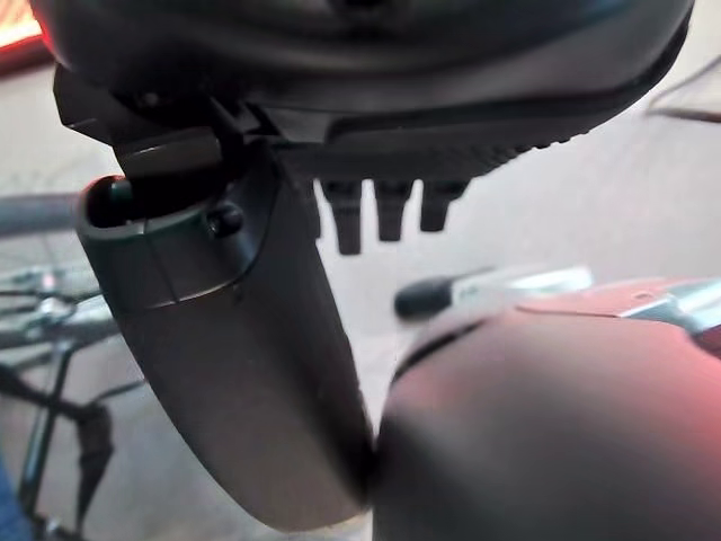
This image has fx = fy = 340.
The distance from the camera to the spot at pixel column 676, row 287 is 8.0 centimetres.
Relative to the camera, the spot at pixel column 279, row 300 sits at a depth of 6.1 centimetres.
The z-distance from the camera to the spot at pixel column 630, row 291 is 8.1 centimetres.
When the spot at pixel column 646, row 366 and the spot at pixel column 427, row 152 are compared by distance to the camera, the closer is the spot at pixel column 427, row 152.
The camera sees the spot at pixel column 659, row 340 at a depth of 6.7 centimetres.
